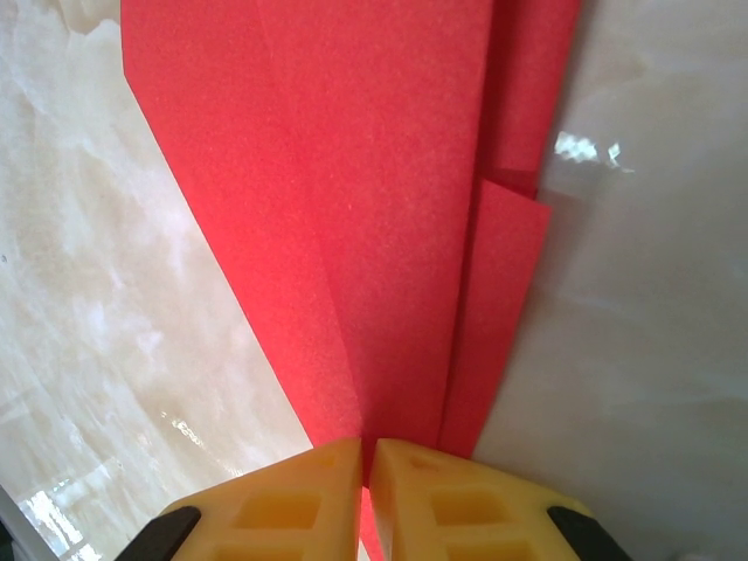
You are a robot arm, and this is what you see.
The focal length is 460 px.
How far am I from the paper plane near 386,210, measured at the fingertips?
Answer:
About 2.0 in straight-line.
